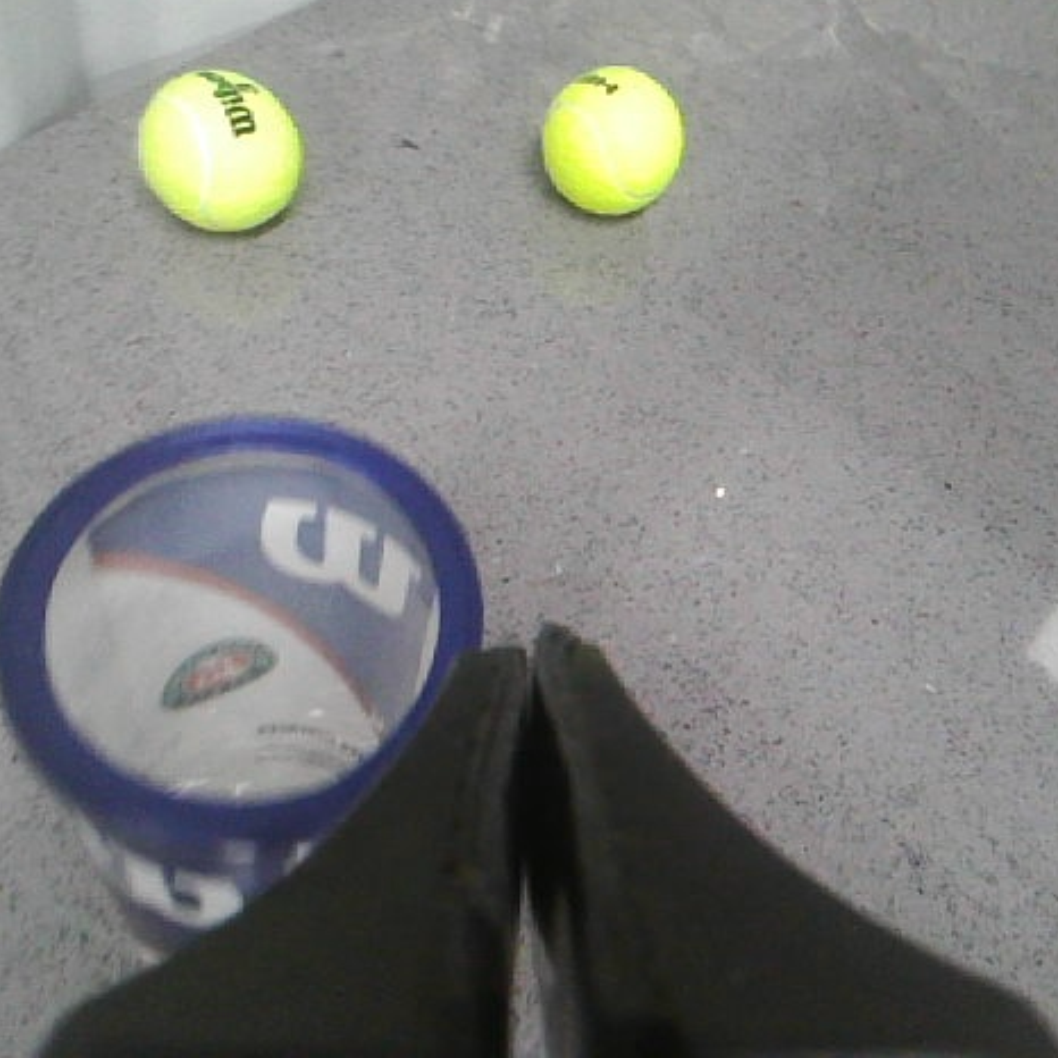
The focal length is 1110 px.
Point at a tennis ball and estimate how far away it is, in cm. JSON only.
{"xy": [221, 155], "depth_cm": 45.6}
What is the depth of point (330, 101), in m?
0.56
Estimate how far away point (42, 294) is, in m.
0.47
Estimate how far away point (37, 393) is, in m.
0.44
